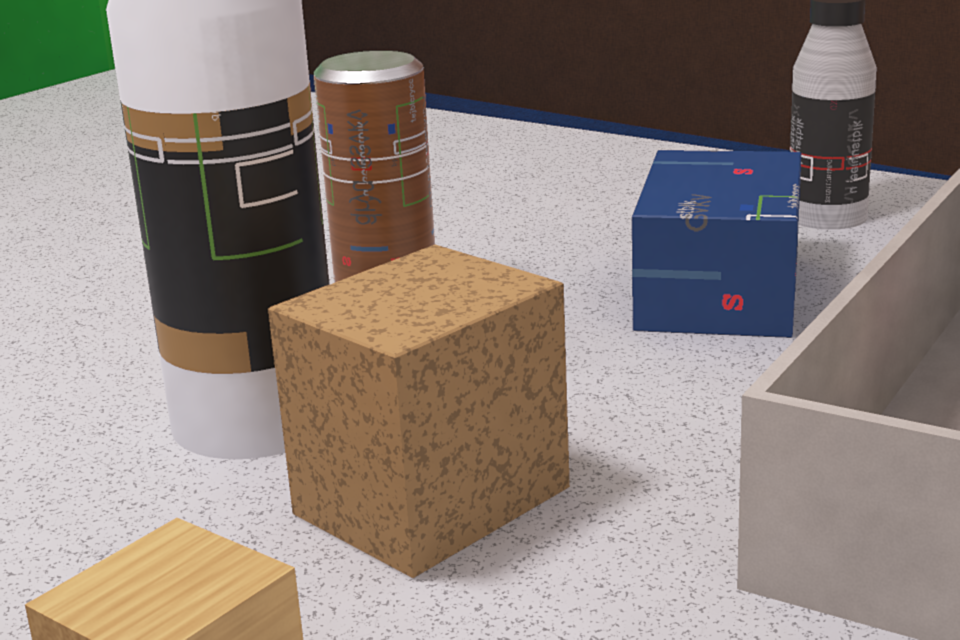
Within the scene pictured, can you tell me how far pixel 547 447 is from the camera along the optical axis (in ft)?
1.78

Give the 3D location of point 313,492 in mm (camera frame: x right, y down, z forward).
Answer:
(-63, 65, 533)

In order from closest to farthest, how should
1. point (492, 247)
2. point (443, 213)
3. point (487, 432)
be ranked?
point (487, 432) → point (492, 247) → point (443, 213)

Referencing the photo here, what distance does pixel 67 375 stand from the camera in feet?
2.24

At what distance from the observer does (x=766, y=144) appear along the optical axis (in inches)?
133.31

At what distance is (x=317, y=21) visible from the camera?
4256 mm

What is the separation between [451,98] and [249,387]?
11.362ft

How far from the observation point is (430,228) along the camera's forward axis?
70.4 cm

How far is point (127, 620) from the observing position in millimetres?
408

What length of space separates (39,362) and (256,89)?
235 mm

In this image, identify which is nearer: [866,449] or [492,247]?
[866,449]

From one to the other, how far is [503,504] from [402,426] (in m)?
0.07

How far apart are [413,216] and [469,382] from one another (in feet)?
0.67

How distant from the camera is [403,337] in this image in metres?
0.48

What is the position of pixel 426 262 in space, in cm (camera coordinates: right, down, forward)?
(-2.1, -2.3, 55.0)

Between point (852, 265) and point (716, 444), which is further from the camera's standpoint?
point (852, 265)

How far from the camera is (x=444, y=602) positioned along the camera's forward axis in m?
0.49
